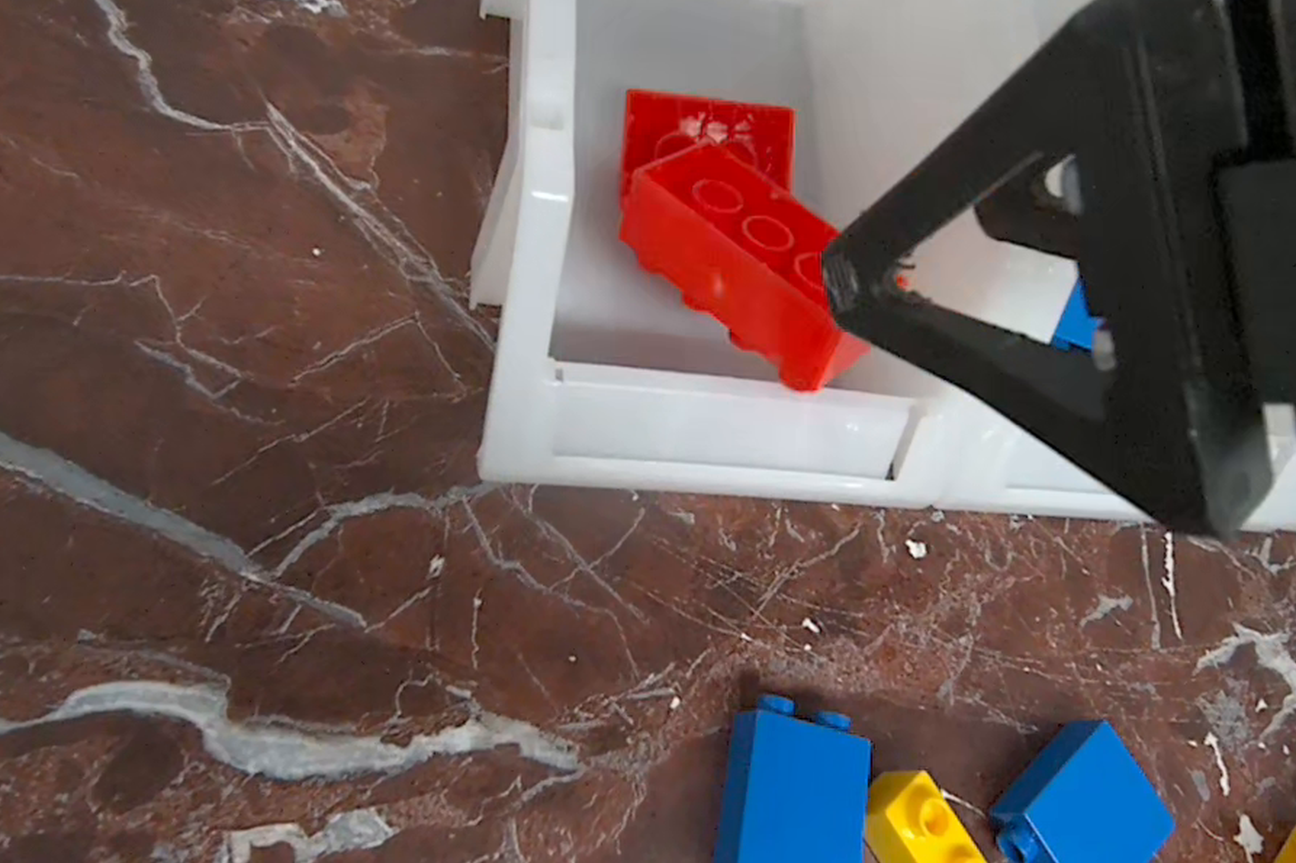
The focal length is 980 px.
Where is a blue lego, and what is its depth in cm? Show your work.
Position in the image: (798, 766)
Endpoints: (724, 794), (865, 813)
Apparent span = sqrt((865 - 724)^2 + (813 - 794)^2) = 142 px
True span: about 3.5 cm
Distance = focal length * true span / apparent span = 980 * 3.5 / 142 = 24.2 cm
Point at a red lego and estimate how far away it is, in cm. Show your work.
Position in the image: (720, 235)
Endpoints: (707, 314), (799, 204)
Apparent span = sqrt((799 - 707)^2 + (314 - 204)^2) = 143 px
True span: about 3.5 cm
Distance = focal length * true span / apparent span = 980 * 3.5 / 143 = 24.0 cm
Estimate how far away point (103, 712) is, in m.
0.208
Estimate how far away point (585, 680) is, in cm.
24.1
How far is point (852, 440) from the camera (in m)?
0.241
